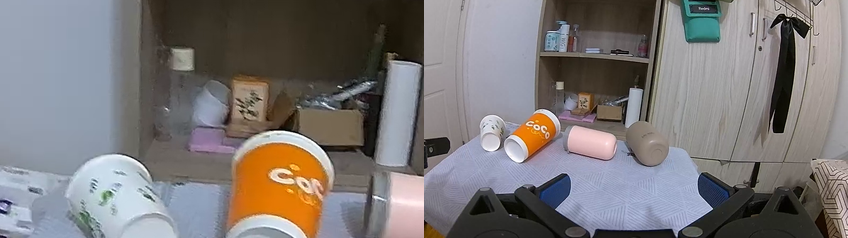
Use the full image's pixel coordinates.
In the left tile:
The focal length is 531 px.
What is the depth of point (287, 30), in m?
1.029
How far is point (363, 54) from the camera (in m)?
1.032
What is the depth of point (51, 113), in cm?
117.6
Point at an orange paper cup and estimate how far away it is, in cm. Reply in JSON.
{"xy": [278, 210], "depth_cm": 36.4}
